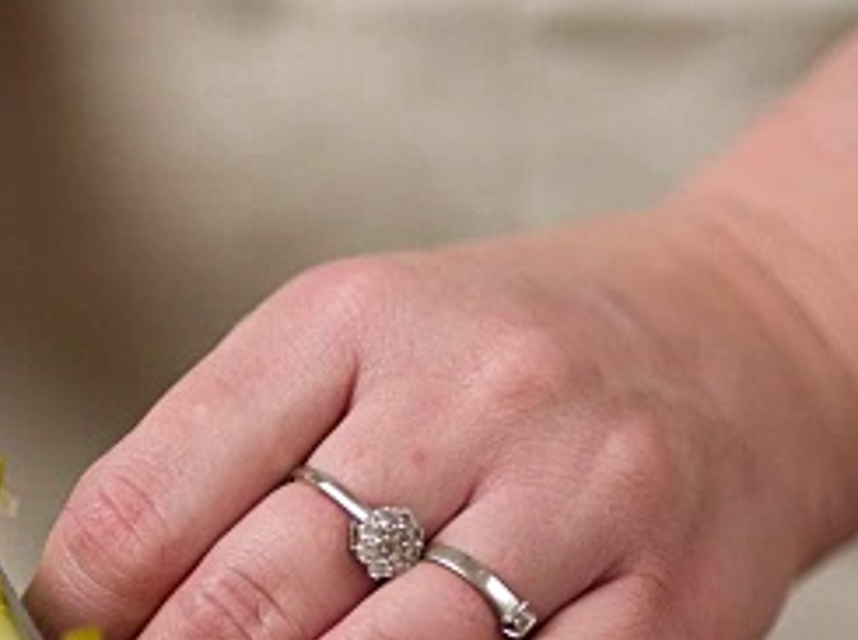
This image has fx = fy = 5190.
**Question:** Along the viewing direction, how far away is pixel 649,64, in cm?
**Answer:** 91.8 cm.

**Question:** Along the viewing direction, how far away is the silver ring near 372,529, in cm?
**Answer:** 74.6 cm.

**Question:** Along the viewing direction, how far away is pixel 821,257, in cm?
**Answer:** 80.1 cm.

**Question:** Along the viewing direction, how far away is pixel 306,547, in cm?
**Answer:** 74.6 cm.

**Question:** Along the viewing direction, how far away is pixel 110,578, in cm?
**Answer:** 75.3 cm.

